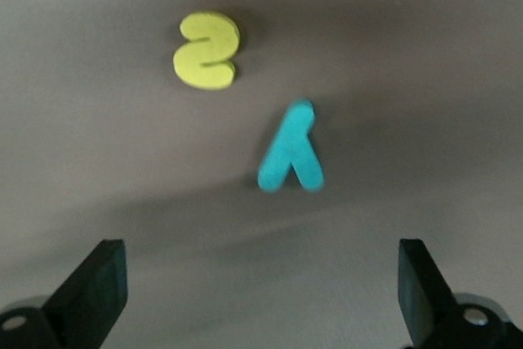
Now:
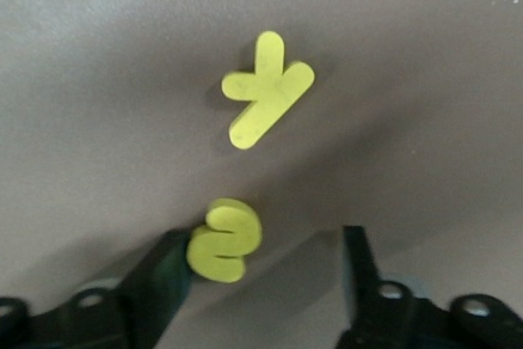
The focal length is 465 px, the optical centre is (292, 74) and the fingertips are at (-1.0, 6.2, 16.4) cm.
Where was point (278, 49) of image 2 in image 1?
out of view
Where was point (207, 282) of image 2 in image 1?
[193, 90]
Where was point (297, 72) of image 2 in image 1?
out of view
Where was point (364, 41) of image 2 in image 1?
out of view
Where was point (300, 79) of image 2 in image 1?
out of view
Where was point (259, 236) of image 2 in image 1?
[237, 37]
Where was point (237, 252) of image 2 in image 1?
[219, 56]
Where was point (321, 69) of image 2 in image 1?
out of view
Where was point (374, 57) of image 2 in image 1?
out of view
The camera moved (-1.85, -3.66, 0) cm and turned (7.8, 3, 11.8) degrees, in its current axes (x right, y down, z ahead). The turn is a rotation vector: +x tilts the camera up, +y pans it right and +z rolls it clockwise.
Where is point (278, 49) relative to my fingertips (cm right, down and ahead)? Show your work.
Match in image 1: out of view, so can't triangulate
Depth by eye ≈ 14.5 cm
Right of the camera = (x - centre x) * depth / focal length = (278 - 292) * 14.5 / 465 = -0.4 cm
Down from the camera = (y - centre y) * depth / focal length = (49 - 74) * 14.5 / 465 = -0.8 cm
From the fingertips = (right, down, depth) - fingertips = (-0.4, -0.8, 14.5) - (-1.0, 6.2, 16.4) = (0.6, -7.0, -1.9) cm
Would the fingertips close on that exact spot? no
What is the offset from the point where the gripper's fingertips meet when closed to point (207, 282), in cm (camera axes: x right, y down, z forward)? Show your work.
Match in image 1: (193, 90)
Lens distortion: small
Without the rotation = (193, 90) rotated by (-7.8, -3, -11.8) degrees = (178, 177)
Shift in y = 177 - 282 = -105 px
Pixels from centre = 177 - 74 = 103 px
Depth = (focal length * move down - pixels from centre * move ahead) / shift = (465 * (-3.66) - 103 * 0) / (-105) = (-1701.9 - 0) / (-105) = -1701.9 / (-105) = 16.2 cm
Right of the camera = (x - centre x) * depth / focal length = (207 - 292) * 16.2 / 465 = -3.0 cm
Down from the camera = (y - centre y) * depth / focal length = (282 - 74) * 16.2 / 465 = 7.2 cm
From the fingertips = (right, down, depth) - fingertips = (-3.0, 7.2, 16.2) - (-1.0, 6.2, 16.4) = (-2.0, 1.0, -0.2) cm
Would the fingertips close on that exact spot? maybe
